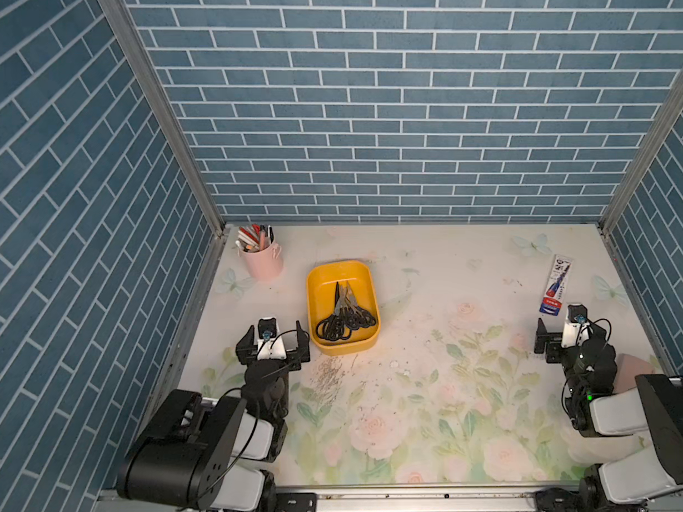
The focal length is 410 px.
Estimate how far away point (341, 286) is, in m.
1.084
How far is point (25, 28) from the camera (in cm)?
61.9
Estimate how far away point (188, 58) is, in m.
0.891
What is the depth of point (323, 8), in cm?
81.5
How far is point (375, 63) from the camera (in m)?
0.899
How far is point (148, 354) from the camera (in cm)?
92.2
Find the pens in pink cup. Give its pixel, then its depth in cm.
(255, 237), 106.3 cm
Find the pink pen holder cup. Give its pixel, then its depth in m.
(264, 264), 1.063 m
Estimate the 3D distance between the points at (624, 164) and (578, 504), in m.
0.854
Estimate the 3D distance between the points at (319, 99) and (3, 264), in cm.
66.0
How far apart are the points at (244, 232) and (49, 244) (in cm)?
43.3
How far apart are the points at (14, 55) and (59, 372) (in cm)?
49.2
